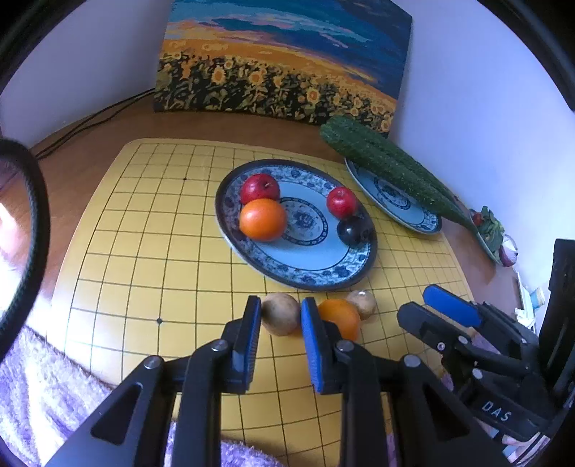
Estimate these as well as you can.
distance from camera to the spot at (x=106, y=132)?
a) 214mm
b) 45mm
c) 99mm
a
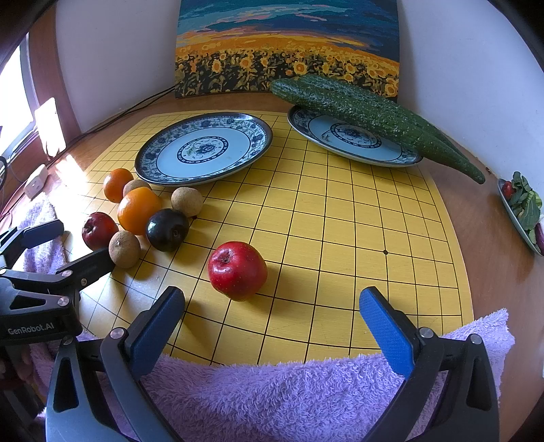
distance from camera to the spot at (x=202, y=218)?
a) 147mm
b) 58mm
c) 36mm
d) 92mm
a
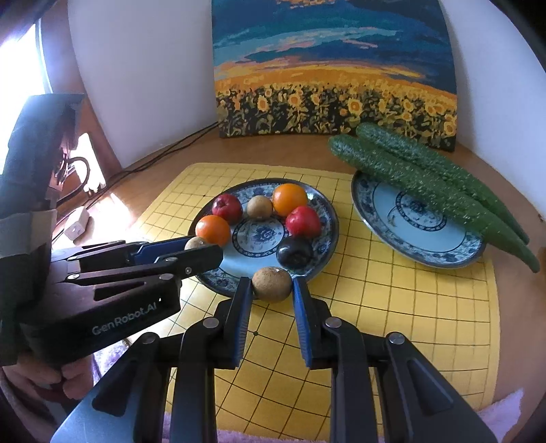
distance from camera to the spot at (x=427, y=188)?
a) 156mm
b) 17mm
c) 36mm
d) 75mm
a
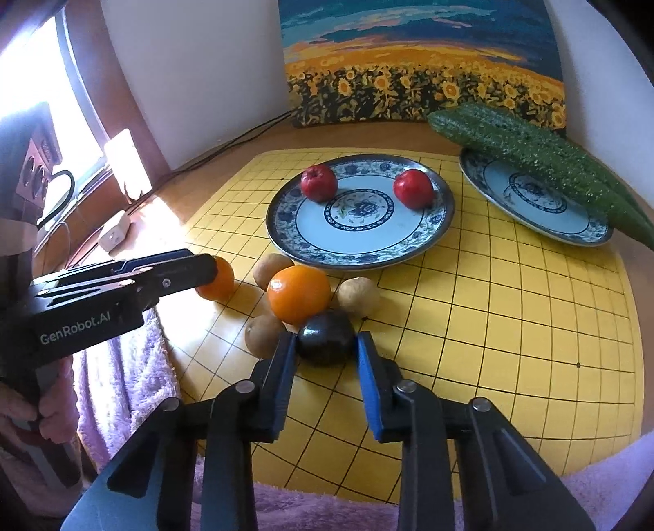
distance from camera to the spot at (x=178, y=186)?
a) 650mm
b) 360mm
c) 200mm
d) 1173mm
b
